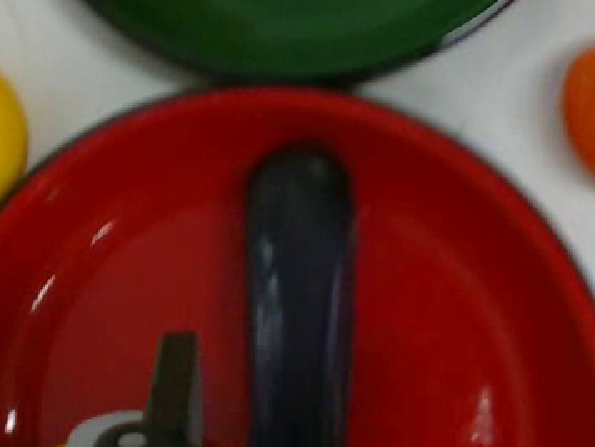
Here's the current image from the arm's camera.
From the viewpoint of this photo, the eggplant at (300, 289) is 339 millimeters away.
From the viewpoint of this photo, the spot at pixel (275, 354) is 339 millimeters away.
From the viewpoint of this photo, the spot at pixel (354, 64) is 362 millimeters away.
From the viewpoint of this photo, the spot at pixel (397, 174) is 355 millimeters away.
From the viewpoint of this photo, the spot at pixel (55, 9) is 394 millimeters away.
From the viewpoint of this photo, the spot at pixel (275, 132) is 355 millimeters away.
